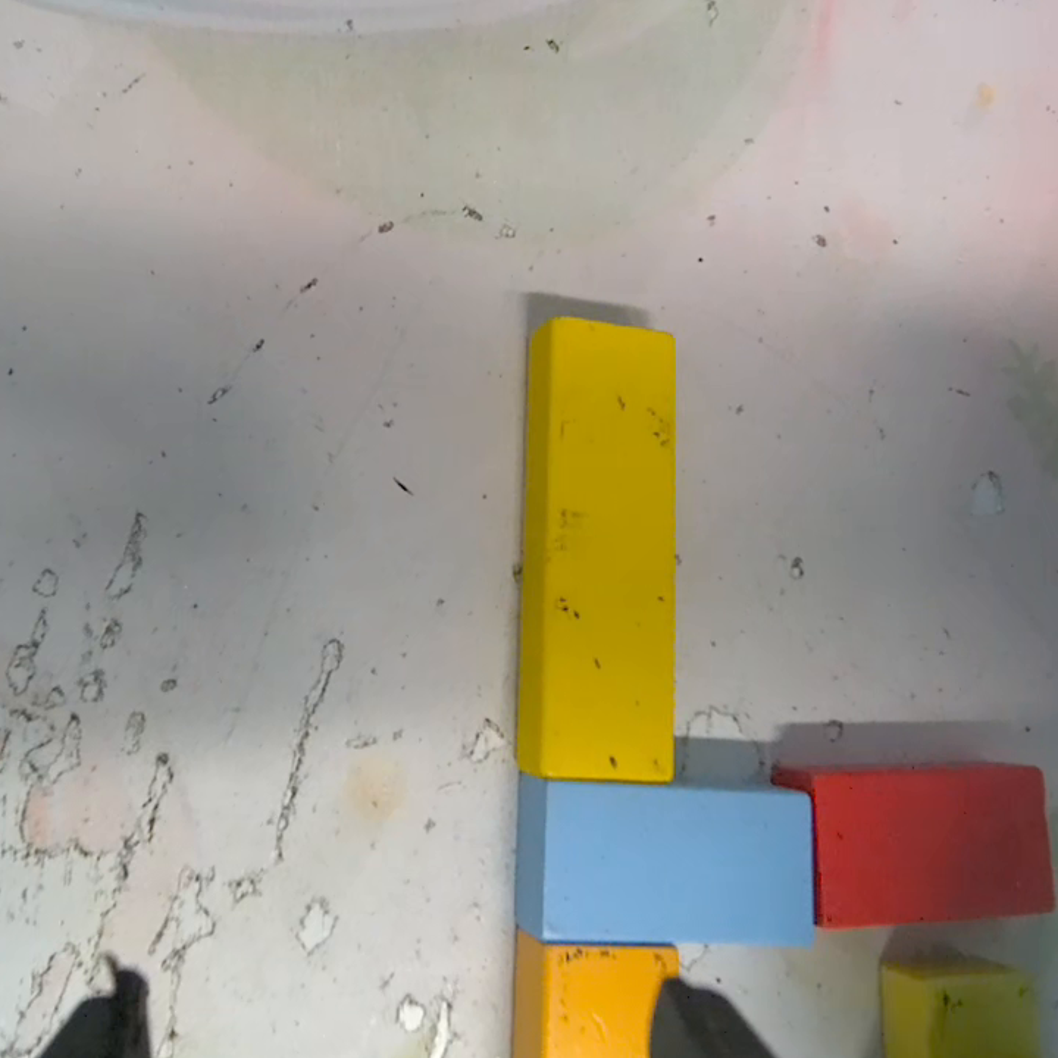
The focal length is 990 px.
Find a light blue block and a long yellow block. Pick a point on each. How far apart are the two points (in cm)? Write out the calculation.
Light blue block: pixel (659, 866), depth ≈ 19.7 cm
Long yellow block: pixel (600, 369), depth ≈ 21.3 cm
Gap in the image plane ≈ 9.4 cm
Depth gap = 21.3 − 19.7 = 1.6 cm
Straight-line distance = √(gap in the image plane² + depth gap²) = √(9.4² + 1.6²) = 9.5 cm
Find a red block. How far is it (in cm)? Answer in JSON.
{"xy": [933, 835], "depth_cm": 21.3}
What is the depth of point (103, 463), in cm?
19.8
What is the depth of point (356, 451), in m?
0.211
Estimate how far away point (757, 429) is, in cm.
23.5
